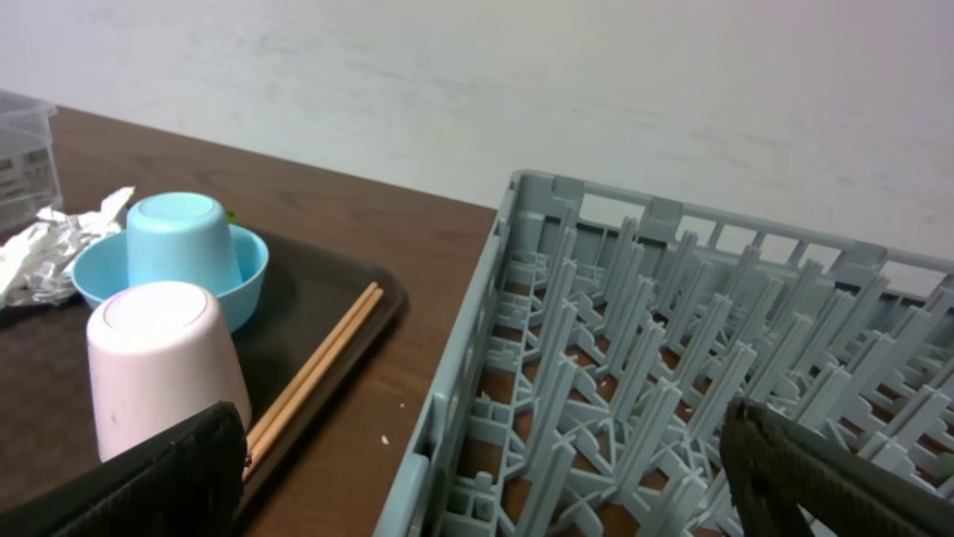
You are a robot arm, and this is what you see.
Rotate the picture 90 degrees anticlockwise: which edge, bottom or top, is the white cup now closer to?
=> bottom
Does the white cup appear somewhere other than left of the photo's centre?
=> no
